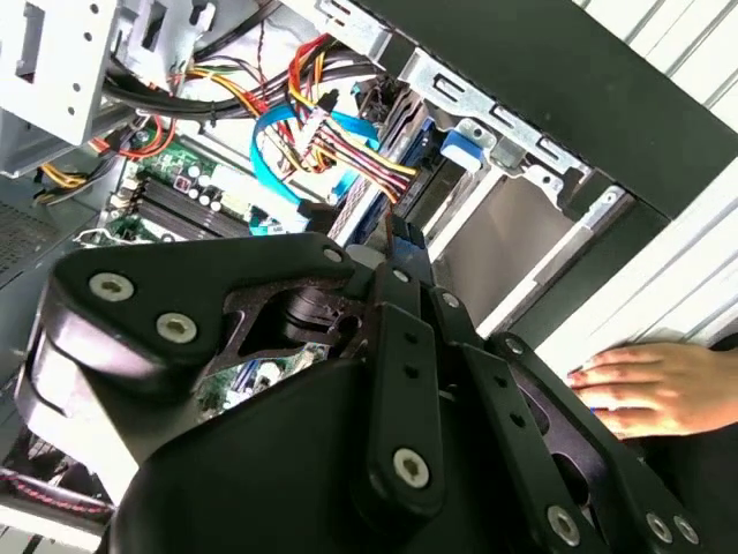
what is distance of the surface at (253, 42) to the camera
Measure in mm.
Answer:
I'd estimate 303 millimeters.
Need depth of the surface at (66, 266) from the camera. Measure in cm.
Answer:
That's 7.0 centimeters.
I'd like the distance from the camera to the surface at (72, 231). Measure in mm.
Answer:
The camera is 341 millimeters from the surface at (72, 231).
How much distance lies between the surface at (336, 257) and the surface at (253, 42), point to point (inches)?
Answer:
I'd say 9.8 inches.
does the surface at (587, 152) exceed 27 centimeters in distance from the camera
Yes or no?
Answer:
No
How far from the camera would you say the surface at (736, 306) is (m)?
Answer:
I'd estimate 0.403 meters.
